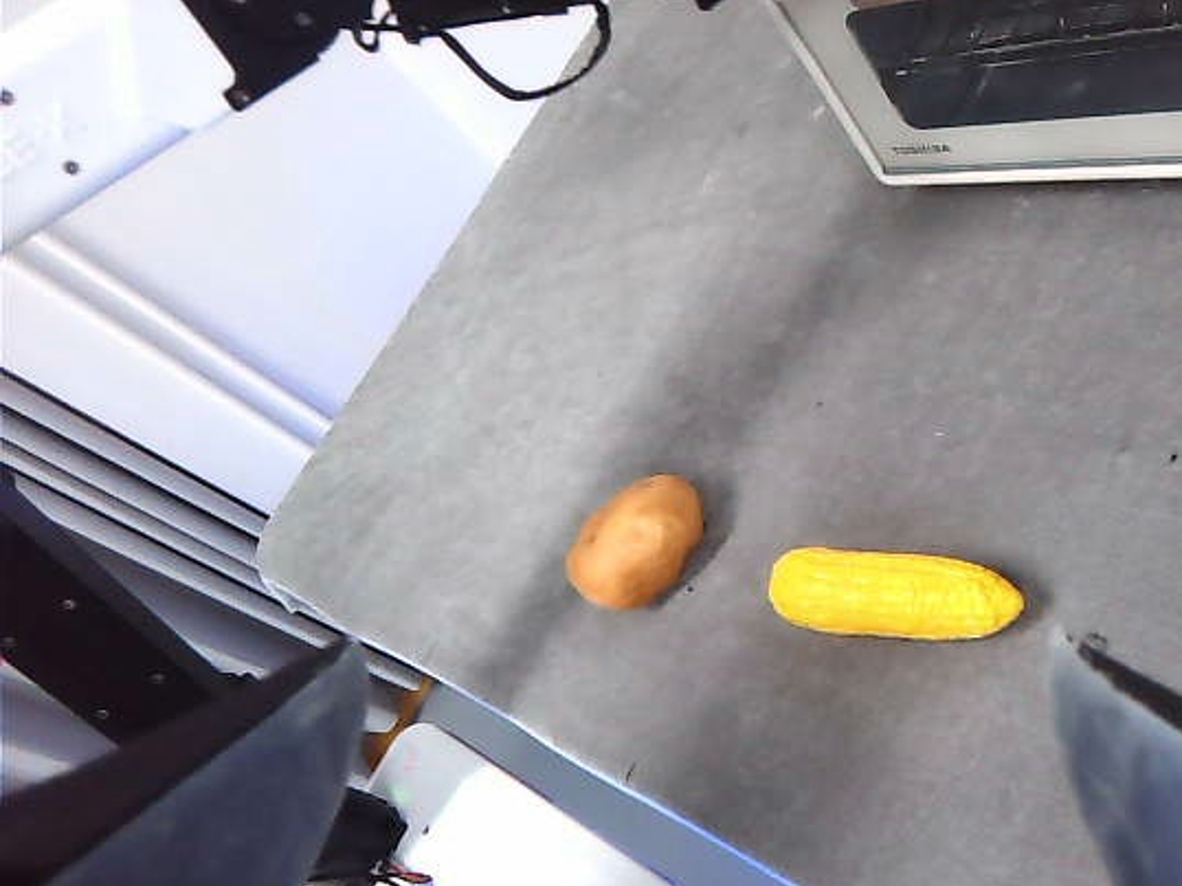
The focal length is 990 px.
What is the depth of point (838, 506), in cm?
56.5
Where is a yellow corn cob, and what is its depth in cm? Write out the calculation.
Position in the image: (838, 592)
Edges: (769, 586), (1021, 604)
Size in the image = √((1021 − 769)² + (604 − 586)²) = 253 px
True size ≈ 12.7 cm
Depth = focal length × true size ÷ size in the image = 990 × 12.7 ÷ 253 = 49.7 cm
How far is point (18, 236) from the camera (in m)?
0.343
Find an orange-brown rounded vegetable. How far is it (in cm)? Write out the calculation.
Position in the image: (638, 539)
Edges: (585, 596), (694, 488)
Size in the image = √((694 − 585)² + (596 − 488)²) = 153 px
True size ≈ 9.2 cm
Depth = focal length × true size ÷ size in the image = 990 × 9.2 ÷ 153 = 59.5 cm
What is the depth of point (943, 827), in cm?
44.3
